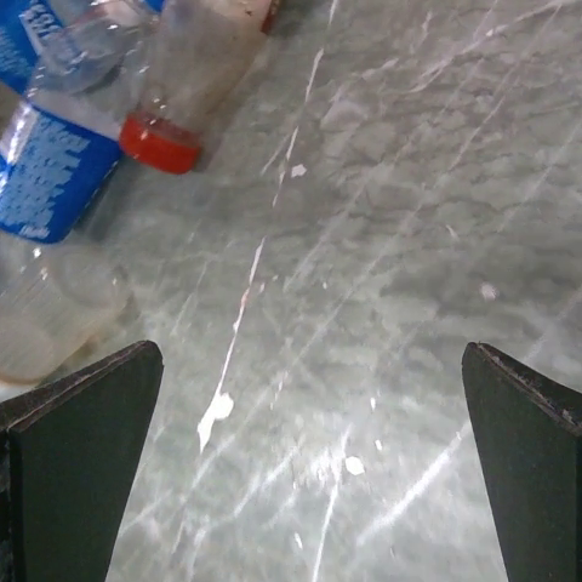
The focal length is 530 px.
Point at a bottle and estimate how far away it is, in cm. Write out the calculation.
Location: (210, 39)
Edges: (152, 60), (231, 89)
Size in the image = √((231 - 152)² + (89 - 60)²) = 84 px
Real size ≈ 4.0 cm
Depth = focal length · real size / size in the image = 530 · 4.0 / 84 = 25.2 cm
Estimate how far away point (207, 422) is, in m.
0.274
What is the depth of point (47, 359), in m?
0.306
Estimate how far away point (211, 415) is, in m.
0.273
